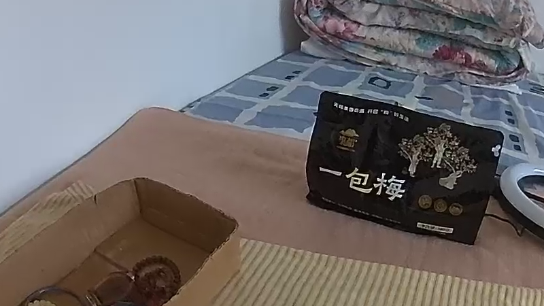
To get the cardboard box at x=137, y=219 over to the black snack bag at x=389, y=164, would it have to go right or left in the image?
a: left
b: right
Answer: b: right
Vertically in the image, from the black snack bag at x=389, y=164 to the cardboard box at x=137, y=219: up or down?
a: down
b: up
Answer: a: down
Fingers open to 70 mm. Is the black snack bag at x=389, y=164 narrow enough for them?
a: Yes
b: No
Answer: b: No
